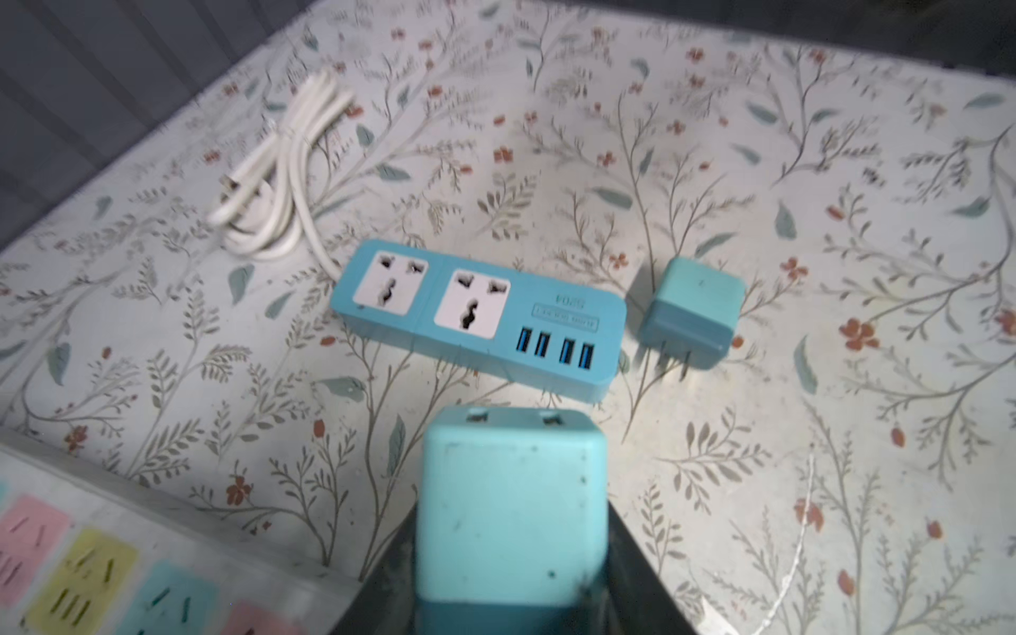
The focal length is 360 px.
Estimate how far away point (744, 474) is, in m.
0.171
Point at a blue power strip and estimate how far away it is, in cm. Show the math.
Pixel: (478, 319)
Edge pixels: (342, 276), (619, 353)
Span in pixels = √((619 − 342)² + (353 − 276)²) = 288 px
Real span ≈ 15.6 cm
Depth = focal length × real span / span in pixels = 360 × 15.6 / 288 = 19.5 cm
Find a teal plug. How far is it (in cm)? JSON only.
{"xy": [511, 511], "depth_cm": 7.2}
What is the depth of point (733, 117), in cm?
27.6
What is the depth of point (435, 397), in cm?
20.0
